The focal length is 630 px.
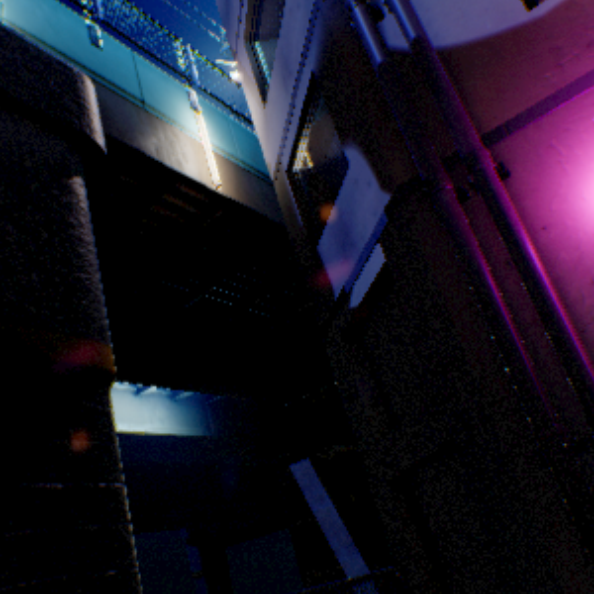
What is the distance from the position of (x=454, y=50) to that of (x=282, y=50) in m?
3.55

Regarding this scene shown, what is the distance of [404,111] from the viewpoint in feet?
21.7

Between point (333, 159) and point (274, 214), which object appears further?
point (274, 214)

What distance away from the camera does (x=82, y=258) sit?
273 inches

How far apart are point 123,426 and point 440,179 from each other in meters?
15.7

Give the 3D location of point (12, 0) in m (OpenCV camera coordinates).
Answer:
(-4.35, -4.50, 9.26)

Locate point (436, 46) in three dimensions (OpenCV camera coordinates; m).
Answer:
(1.43, -2.66, 7.03)

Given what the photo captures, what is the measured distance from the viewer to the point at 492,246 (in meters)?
6.24

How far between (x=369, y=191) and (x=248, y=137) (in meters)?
7.54

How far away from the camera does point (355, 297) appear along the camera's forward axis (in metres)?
8.52

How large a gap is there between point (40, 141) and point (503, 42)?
513cm

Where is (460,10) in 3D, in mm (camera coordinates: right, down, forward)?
(1652, -2993, 6962)

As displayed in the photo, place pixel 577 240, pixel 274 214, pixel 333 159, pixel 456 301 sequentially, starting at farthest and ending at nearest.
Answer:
pixel 274 214
pixel 333 159
pixel 456 301
pixel 577 240

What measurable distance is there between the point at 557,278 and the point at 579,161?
3.50 ft

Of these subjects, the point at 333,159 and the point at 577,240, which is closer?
the point at 577,240

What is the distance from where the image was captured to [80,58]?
33.1 ft

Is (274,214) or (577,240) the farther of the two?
(274,214)

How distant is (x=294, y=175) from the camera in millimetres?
10543

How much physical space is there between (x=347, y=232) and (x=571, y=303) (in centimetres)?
327

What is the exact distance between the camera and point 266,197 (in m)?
13.8

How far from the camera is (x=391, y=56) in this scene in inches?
288

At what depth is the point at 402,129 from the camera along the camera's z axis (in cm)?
662

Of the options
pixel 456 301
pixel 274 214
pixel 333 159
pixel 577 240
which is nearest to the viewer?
pixel 577 240
